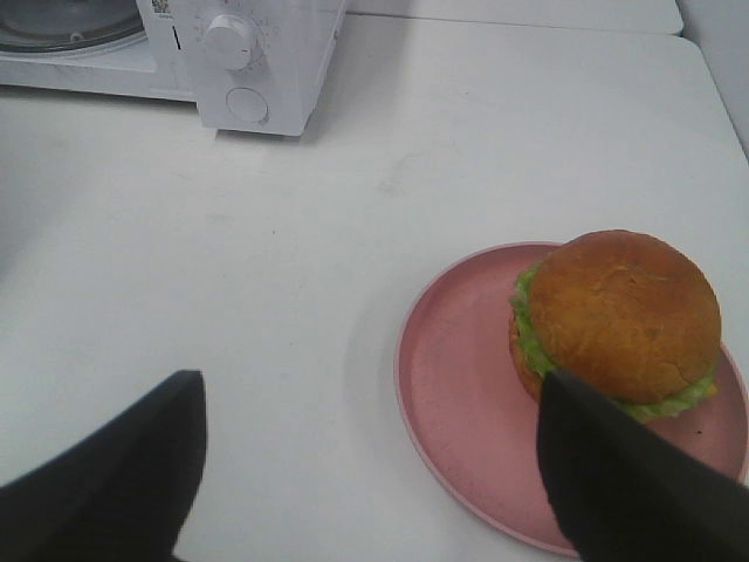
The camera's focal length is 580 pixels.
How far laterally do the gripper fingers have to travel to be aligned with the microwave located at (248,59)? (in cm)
left: 8.8

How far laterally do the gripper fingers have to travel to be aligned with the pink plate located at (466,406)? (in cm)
right: 6.1

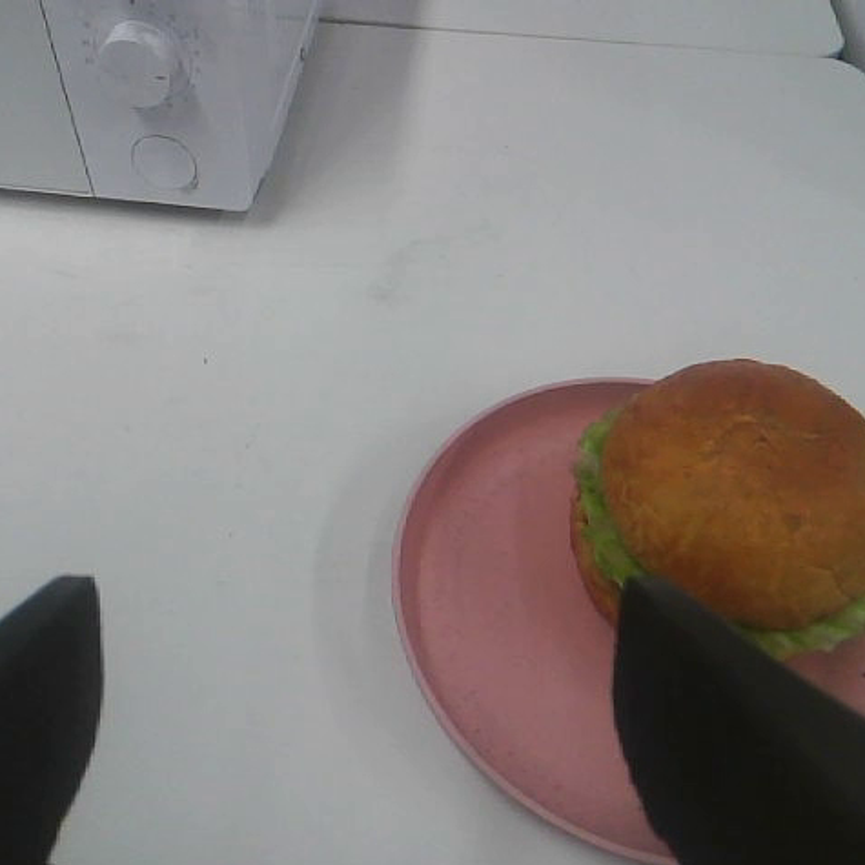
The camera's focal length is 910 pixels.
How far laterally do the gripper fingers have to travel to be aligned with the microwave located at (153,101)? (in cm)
left: 9.5

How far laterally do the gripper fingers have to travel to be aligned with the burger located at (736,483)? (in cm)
right: 12.8

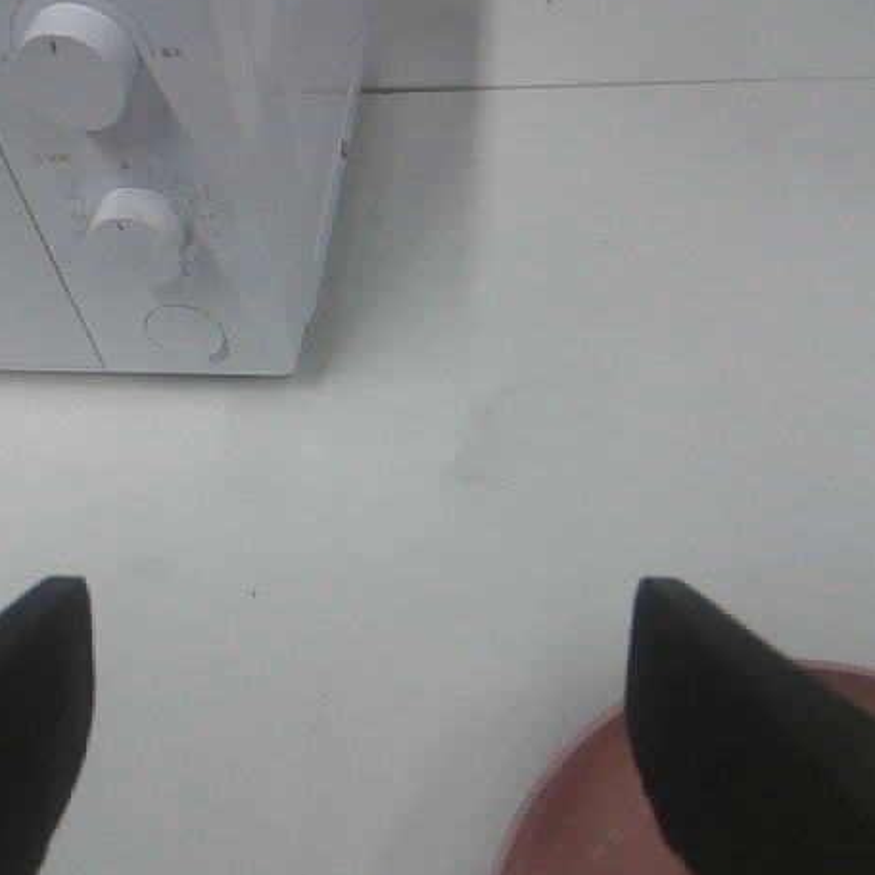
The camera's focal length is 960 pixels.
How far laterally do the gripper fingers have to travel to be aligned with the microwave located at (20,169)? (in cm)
left: 12.3

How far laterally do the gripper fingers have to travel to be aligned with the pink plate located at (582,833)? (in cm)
right: 7.3

